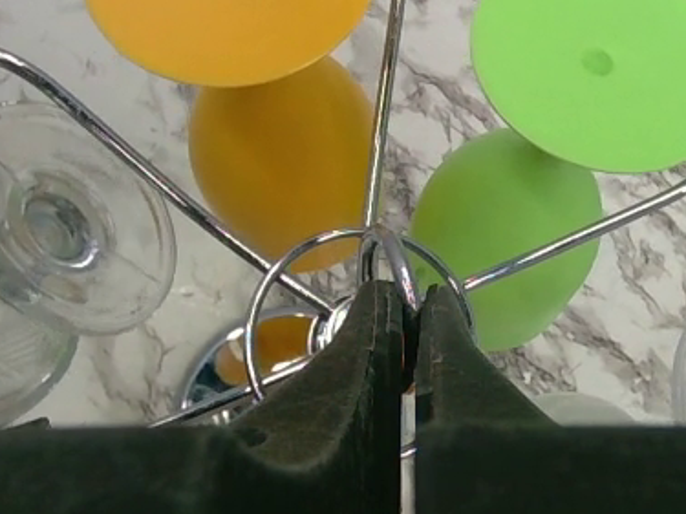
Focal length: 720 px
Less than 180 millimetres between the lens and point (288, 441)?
Yes
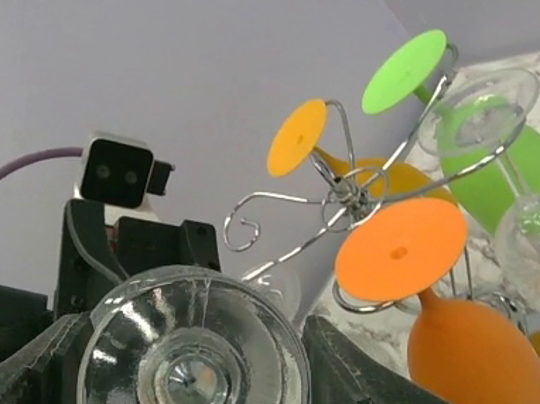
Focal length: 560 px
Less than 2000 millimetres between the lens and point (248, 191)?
Yes
